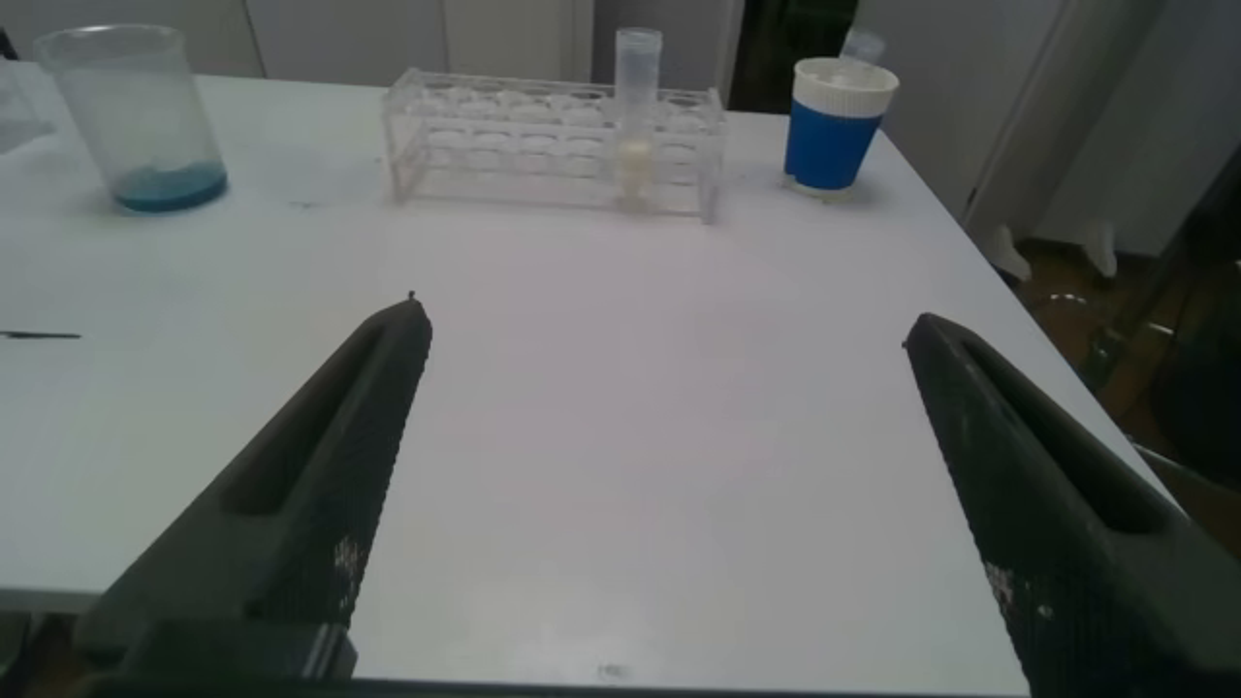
> Actual length of the paper cup, please.
4.0in
> gripper aperture needed for the paper cup?
2.5in
> Looking at this photo, what's the depth of the paper cup?
17.8in
